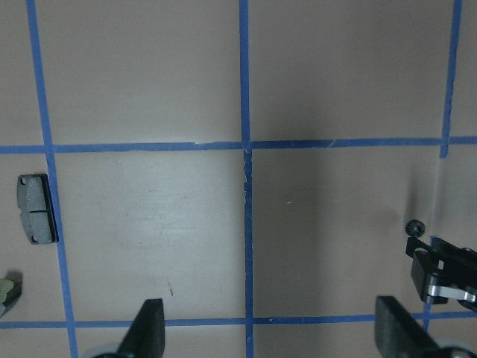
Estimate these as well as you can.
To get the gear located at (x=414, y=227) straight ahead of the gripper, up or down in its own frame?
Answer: down
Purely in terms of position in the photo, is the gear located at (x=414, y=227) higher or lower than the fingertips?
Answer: higher
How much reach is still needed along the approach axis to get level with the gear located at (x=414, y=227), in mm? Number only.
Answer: 272
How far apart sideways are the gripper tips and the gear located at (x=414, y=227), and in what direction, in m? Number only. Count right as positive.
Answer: +0.204
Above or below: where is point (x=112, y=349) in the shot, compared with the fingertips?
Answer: below
